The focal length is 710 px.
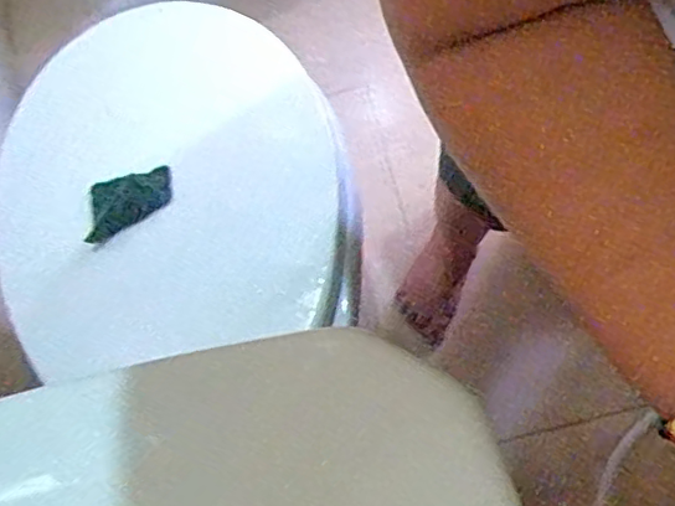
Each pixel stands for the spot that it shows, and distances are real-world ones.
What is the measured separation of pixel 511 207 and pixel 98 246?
452 millimetres

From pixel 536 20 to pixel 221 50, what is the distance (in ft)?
2.638

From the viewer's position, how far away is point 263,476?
0.926 ft

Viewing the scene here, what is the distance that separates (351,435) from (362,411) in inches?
0.43

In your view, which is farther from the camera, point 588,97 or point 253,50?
point 253,50

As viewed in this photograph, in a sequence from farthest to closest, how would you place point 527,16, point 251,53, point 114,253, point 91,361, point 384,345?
point 251,53 > point 91,361 > point 114,253 > point 384,345 > point 527,16

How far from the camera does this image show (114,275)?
0.671 m

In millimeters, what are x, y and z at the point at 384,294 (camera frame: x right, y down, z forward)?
(71, 63, 1077)

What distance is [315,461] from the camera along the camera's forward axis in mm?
285

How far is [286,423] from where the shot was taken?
11.38 inches

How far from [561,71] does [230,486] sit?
0.207m

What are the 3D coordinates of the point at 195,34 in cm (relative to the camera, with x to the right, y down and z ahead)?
(-18.9, -29.1, 94.6)

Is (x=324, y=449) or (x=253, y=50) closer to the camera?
(x=324, y=449)

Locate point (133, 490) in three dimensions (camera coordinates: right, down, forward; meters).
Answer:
(-0.078, 0.091, 0.273)

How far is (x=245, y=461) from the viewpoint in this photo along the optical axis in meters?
0.283

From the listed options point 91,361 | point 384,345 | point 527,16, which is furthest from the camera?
point 91,361

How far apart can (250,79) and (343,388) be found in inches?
33.40

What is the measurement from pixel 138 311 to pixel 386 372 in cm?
48.4

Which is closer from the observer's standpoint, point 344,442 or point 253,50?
point 344,442

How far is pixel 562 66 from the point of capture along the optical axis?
271mm

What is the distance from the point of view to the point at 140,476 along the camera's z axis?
0.275 m

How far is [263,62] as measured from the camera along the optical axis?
1097mm

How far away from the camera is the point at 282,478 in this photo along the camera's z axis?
0.283m
